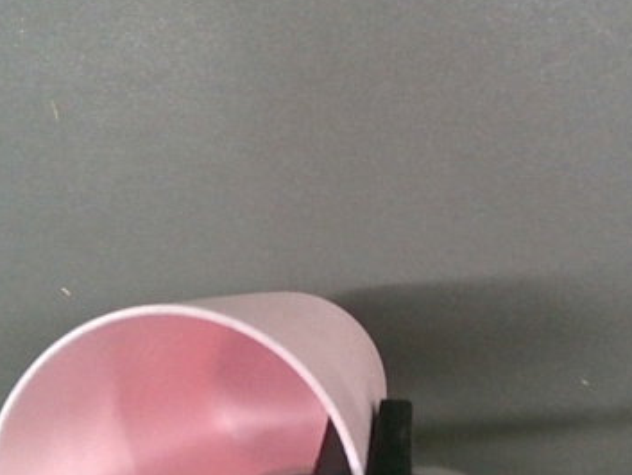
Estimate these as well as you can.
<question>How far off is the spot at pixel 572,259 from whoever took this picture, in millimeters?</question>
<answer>213 millimeters</answer>
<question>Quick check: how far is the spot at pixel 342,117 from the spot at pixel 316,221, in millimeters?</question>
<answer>35 millimeters</answer>
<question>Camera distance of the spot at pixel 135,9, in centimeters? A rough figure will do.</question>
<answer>23 centimeters</answer>
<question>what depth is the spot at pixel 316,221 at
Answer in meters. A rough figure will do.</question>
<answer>0.23 meters</answer>
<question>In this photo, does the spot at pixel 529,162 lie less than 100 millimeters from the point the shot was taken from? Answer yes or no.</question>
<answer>No</answer>
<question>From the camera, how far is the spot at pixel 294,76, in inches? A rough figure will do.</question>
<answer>9 inches</answer>
